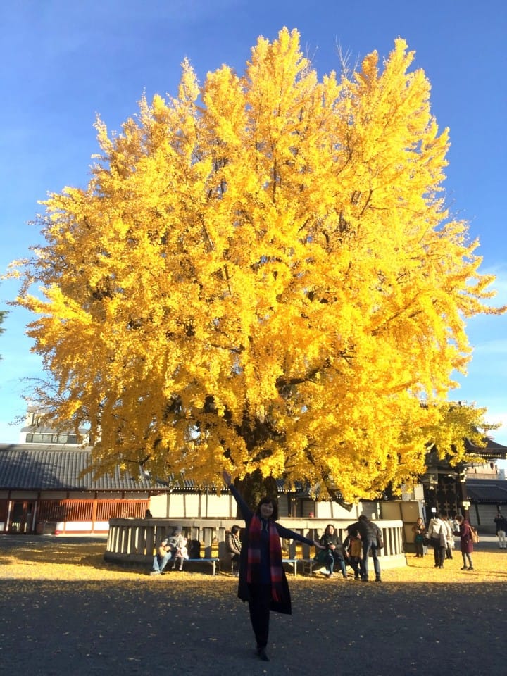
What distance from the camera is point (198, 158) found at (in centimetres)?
1155

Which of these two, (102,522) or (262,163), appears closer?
(262,163)

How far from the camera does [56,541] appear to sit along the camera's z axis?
2164 cm

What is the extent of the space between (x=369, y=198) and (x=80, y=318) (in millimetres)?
6022

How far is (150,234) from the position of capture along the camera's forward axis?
9.34m

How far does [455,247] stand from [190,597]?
8701 mm

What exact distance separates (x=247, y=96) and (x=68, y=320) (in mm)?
6910

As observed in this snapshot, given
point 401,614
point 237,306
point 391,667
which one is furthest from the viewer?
point 237,306

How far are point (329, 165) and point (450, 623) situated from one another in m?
8.63

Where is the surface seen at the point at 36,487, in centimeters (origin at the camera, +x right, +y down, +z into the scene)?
(-1291, 892, 2808)

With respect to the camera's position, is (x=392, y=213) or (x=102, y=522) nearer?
(x=392, y=213)

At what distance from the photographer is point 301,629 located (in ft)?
17.2

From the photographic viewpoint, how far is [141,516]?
29.1m

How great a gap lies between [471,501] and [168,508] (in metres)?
21.6

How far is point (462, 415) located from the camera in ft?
55.9

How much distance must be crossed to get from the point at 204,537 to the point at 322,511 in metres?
12.4

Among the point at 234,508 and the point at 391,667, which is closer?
the point at 391,667

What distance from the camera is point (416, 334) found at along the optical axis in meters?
8.37

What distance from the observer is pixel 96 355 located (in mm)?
8219

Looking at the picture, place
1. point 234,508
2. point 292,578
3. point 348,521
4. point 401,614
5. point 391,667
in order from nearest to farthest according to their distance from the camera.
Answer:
point 391,667, point 401,614, point 292,578, point 348,521, point 234,508

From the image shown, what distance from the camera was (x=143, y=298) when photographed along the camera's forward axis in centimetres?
797

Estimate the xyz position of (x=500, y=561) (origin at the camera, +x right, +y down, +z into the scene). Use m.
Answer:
(7.56, 6.85, 14.44)

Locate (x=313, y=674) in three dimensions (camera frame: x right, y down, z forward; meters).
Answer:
(0.47, 2.66, 3.71)
